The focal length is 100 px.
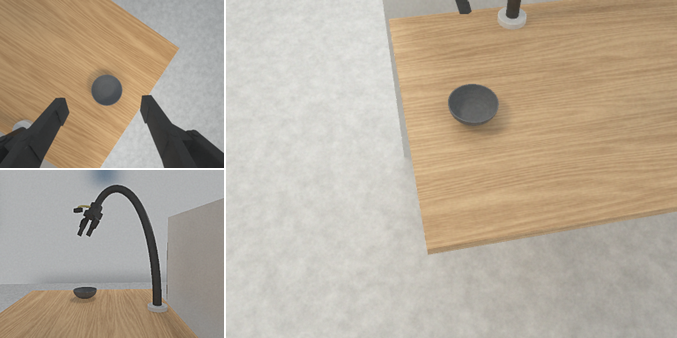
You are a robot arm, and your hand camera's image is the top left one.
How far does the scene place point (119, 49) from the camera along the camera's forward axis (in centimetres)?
46.4

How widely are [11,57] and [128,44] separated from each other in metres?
0.536

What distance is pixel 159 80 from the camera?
4.537ft

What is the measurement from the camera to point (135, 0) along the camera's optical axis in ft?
4.481

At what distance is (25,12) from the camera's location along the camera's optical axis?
449 millimetres

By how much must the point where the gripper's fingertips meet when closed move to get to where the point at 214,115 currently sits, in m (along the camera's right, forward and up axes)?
(1.469, 1.292, -0.420)

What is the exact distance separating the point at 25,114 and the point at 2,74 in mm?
206

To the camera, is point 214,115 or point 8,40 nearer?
point 8,40

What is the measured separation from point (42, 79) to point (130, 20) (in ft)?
1.606

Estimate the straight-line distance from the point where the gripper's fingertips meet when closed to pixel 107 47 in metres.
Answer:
0.394

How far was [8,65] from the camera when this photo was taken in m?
0.447

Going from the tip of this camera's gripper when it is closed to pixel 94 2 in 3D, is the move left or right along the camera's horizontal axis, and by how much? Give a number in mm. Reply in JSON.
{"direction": "left", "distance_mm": 70}

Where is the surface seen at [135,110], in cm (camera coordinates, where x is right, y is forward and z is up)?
(11.0, 46.8, -12.5)

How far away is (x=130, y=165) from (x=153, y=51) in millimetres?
1575

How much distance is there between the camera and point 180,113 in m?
1.395

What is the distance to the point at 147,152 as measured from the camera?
1.382 meters

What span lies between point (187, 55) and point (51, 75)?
1681 millimetres

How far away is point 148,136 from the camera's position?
1.381 m

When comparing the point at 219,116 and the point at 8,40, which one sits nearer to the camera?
the point at 8,40

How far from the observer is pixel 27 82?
1.478 ft

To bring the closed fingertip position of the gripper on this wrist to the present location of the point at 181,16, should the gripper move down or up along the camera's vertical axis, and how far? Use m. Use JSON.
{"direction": "up", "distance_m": 0.970}

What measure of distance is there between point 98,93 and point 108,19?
13.54 inches

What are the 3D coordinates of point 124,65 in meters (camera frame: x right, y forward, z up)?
(0.058, 0.465, 0.085)
